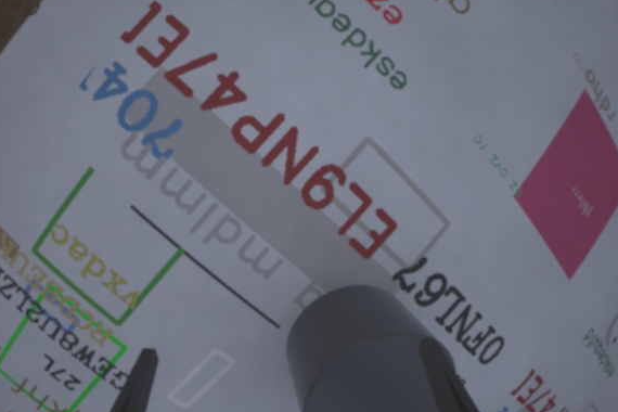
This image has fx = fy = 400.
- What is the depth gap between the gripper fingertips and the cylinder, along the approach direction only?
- 0.7 cm
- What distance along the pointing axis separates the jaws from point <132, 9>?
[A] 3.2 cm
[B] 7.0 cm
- [B]
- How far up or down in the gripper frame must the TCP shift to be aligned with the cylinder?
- Down by 1.8 cm
